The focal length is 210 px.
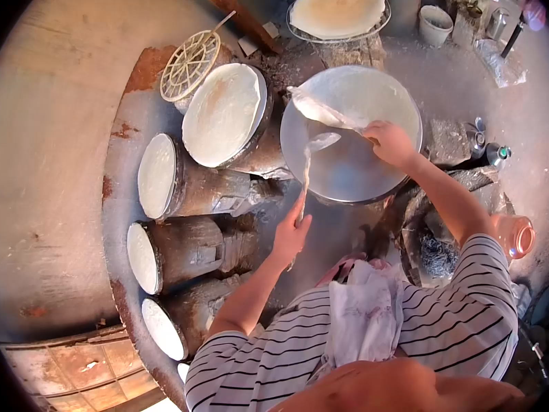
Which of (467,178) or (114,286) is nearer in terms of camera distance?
(467,178)

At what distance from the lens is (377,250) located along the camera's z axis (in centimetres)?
114.5

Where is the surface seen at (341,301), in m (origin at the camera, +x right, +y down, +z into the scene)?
(0.078, 0.114, 0.224)

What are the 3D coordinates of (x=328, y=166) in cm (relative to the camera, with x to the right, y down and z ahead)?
(13.3, -9.7, 50.1)

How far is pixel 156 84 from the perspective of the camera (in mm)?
936

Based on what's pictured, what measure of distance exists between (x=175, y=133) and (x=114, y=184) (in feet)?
1.673

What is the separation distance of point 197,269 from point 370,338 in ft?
3.532

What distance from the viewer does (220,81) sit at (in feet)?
2.110

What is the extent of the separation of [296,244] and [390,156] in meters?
0.266

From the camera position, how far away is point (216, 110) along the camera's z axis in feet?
2.113

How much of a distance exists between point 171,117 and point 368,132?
121.9 centimetres

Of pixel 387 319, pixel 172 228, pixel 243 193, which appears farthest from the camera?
pixel 243 193

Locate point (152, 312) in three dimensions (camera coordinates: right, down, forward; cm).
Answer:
(-65.8, 57.1, 88.2)

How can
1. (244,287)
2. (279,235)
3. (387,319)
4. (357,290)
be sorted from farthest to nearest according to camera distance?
(279,235) > (244,287) > (357,290) > (387,319)

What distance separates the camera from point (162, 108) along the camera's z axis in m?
1.084

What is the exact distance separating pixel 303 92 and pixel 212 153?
0.338 meters

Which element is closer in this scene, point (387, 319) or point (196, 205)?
point (387, 319)

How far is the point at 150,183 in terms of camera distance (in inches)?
32.00

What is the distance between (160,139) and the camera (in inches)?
31.19

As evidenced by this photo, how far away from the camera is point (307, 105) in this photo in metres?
0.502

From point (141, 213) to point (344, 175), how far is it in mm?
1233

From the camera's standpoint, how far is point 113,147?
0.916m

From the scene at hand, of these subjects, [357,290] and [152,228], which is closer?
[357,290]
